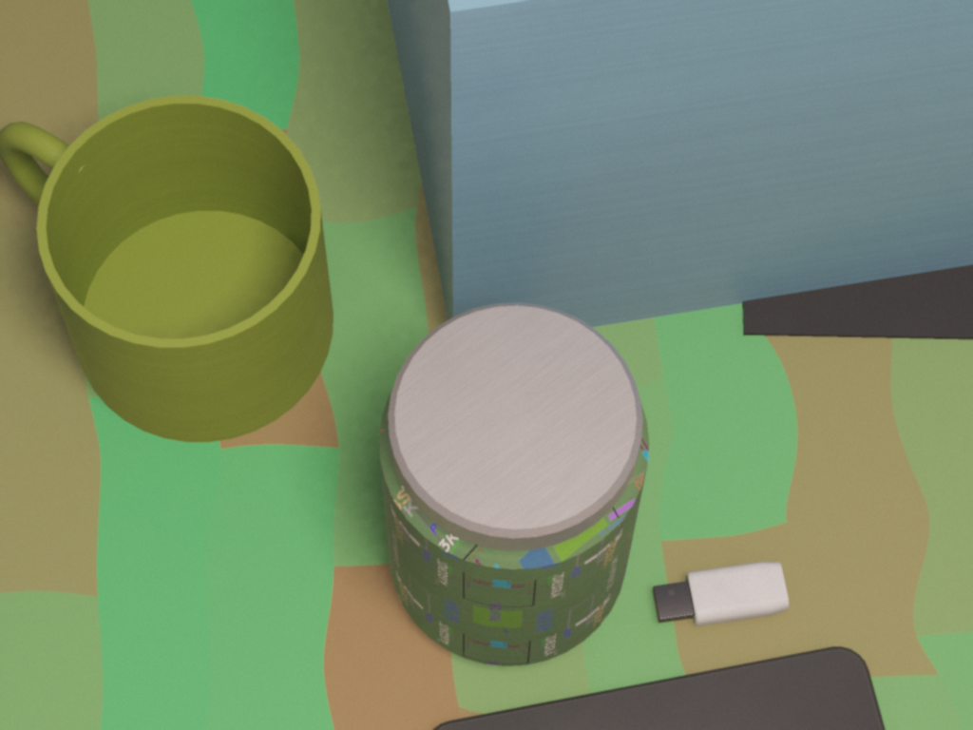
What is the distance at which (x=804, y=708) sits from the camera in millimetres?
755

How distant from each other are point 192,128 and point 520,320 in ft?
0.53

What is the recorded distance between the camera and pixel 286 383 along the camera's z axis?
78.4cm

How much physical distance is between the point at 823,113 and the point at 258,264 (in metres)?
0.22

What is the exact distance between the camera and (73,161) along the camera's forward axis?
75.6 centimetres

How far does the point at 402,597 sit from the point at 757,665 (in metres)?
0.12

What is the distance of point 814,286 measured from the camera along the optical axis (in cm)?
82.1

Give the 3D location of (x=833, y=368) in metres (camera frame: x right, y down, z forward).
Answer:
(0.123, 0.001, 0.813)

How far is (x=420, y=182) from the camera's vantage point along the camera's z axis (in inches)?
33.12

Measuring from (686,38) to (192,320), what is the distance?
24.3 cm

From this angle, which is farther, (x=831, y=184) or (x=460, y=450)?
(x=831, y=184)

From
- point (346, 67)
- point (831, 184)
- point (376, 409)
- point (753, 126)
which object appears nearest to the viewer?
point (753, 126)

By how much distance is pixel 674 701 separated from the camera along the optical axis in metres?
0.76

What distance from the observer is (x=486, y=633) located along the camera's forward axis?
73.1 cm

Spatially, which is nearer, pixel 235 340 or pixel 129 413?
pixel 235 340

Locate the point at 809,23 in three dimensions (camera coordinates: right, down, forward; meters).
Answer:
(0.091, -0.097, 0.652)

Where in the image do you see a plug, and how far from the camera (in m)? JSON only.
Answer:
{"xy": [723, 594], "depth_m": 0.768}

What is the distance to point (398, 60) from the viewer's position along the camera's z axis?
862 millimetres

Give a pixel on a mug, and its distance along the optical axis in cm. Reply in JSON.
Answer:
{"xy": [183, 261], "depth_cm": 82.3}
